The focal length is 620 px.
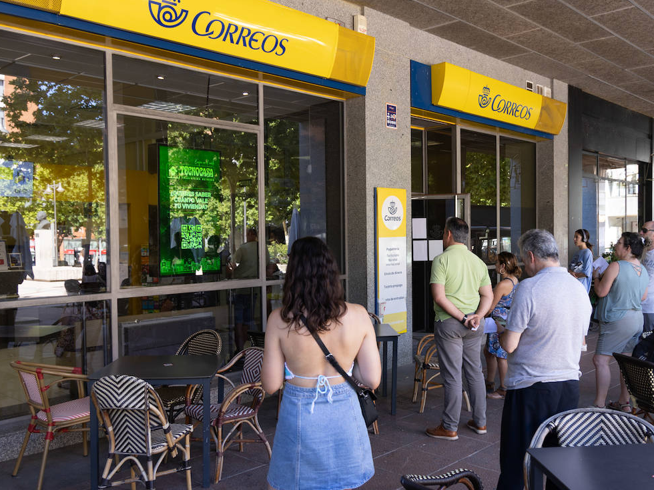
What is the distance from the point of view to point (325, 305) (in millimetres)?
2375

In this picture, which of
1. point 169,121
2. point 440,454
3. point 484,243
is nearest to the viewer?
point 440,454

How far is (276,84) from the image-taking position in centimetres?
651

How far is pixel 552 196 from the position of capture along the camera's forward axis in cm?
1042

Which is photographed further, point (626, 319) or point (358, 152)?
point (358, 152)

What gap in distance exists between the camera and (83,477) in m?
4.22

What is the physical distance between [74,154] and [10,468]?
247 centimetres

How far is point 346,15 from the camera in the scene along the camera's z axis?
6856 millimetres

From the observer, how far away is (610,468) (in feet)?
7.14

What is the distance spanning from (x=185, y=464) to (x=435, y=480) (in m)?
2.06

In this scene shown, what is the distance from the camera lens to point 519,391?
3075 millimetres

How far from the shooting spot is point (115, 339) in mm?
5193

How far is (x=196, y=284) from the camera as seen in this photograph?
229 inches

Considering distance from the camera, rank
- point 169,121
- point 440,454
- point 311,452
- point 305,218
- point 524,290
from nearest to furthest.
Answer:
point 311,452, point 524,290, point 440,454, point 169,121, point 305,218

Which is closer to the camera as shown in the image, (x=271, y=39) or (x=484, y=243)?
(x=271, y=39)

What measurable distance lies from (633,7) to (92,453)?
23.2 ft

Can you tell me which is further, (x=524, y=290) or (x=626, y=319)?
(x=626, y=319)

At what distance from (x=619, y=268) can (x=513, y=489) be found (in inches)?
113

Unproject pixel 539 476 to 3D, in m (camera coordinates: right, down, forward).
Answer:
(0.83, 0.91, 2.39)

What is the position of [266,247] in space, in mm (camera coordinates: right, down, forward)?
(-619, 28, 6439)

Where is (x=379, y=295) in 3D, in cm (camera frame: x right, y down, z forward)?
(61, 58, 711)

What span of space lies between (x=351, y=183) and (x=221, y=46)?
91.5 inches

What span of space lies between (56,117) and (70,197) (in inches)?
26.3
